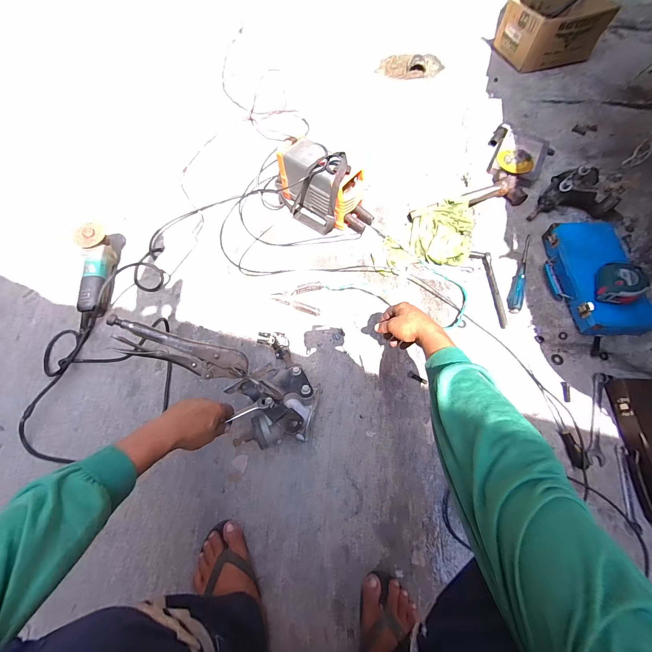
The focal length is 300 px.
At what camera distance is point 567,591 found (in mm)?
199

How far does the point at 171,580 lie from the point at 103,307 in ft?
2.183

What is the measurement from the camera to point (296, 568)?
56.2 cm

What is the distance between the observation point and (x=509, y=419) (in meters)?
0.323

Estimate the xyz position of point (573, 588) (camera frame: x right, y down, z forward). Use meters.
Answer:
(0.166, 0.176, 0.198)

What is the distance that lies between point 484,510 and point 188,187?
47.38 inches

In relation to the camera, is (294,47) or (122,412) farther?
(294,47)

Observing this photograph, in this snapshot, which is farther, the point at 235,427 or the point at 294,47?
the point at 294,47

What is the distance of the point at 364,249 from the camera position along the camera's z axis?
0.882m

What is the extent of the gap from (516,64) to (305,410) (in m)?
1.861

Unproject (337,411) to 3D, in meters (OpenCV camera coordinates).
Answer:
(0.026, 0.197, 0.680)

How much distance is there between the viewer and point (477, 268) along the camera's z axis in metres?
0.840

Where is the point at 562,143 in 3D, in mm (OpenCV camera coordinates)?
(856, -658, 1069)

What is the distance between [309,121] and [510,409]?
1290 millimetres

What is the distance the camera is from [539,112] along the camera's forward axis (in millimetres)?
1161

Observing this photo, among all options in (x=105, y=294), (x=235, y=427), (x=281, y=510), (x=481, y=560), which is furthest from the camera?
(x=105, y=294)

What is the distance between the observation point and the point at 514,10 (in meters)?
1.364

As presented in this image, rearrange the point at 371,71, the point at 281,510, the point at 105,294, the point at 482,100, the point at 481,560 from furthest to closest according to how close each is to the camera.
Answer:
the point at 371,71 → the point at 482,100 → the point at 105,294 → the point at 281,510 → the point at 481,560

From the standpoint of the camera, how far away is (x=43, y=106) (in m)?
1.466

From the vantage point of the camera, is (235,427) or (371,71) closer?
(235,427)

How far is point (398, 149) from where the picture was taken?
1122 mm

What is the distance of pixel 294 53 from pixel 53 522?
6.103 ft

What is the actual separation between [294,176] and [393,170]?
1.309 feet
